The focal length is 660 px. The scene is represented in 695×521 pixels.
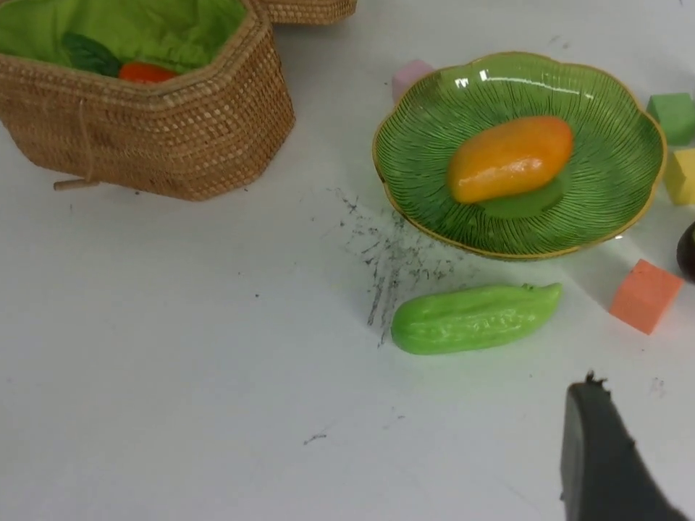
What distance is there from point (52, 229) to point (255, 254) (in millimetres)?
200

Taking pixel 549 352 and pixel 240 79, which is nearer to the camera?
pixel 549 352

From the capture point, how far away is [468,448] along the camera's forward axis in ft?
1.489

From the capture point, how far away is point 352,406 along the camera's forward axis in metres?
0.486

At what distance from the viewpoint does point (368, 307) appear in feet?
1.757

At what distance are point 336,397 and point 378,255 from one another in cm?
13.4

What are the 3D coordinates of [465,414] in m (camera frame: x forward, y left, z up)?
(0.469, -0.085, -0.112)

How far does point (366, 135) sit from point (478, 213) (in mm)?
154

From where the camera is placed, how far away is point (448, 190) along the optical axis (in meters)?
0.594

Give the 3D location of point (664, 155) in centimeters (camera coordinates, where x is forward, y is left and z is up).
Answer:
(53.5, -26.6, 8.8)

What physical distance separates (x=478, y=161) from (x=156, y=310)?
0.968ft

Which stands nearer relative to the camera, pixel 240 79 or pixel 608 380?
pixel 608 380

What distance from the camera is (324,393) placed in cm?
49.5

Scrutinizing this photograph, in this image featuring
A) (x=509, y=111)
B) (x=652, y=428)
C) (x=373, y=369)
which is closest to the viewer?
(x=652, y=428)

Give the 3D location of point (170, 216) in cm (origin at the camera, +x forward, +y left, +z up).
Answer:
(62.6, 16.3, 4.0)

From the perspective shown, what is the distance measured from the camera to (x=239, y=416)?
49.4cm

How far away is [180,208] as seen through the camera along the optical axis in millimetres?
631

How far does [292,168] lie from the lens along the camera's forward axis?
2.113 ft

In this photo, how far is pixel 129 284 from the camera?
58.4 centimetres

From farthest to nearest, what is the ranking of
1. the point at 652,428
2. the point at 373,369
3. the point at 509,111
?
the point at 509,111
the point at 373,369
the point at 652,428

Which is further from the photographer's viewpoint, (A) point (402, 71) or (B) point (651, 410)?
(A) point (402, 71)

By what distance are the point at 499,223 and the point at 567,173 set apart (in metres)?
0.087

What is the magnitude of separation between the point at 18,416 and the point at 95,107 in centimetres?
24.8
